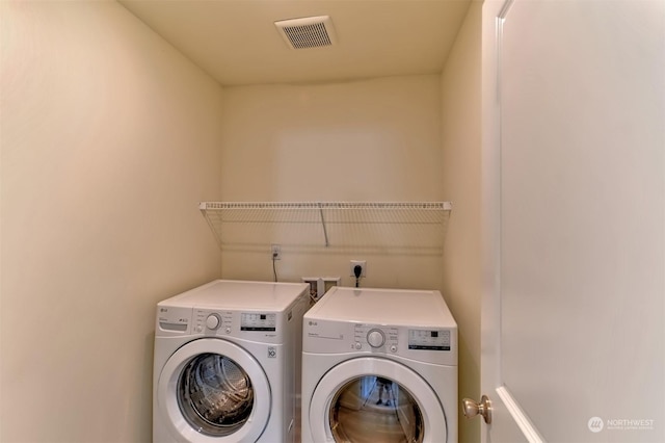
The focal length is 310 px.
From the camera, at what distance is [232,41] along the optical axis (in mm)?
1724

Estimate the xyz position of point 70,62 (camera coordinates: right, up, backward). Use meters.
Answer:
(-1.00, 0.61, -1.19)

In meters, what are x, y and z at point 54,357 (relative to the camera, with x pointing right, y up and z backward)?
(-1.03, -0.50, -1.15)

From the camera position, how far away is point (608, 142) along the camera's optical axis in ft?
1.35

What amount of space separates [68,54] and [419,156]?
6.02 feet

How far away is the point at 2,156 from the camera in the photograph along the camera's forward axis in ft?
3.23

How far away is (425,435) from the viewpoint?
48.8 inches

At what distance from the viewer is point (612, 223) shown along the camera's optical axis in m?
0.41

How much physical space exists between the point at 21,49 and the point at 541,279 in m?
1.62

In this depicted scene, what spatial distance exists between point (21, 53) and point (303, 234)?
1.58 m

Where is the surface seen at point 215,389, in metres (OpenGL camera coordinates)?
(-0.61, -0.87, -1.61)

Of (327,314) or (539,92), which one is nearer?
(539,92)

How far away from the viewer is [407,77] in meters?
2.10

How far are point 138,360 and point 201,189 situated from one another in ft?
3.42

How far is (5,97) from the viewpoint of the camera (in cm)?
99

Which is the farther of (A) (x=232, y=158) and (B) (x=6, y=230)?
(A) (x=232, y=158)

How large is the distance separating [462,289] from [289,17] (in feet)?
5.15

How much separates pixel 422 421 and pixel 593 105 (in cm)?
132

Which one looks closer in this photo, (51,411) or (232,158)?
(51,411)

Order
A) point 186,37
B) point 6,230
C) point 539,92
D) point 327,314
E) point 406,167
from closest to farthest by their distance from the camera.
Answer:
point 539,92 → point 6,230 → point 327,314 → point 186,37 → point 406,167

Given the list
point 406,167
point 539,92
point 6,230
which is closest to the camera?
point 539,92

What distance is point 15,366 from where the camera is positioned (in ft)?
3.36

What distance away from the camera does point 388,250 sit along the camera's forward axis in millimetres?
2113
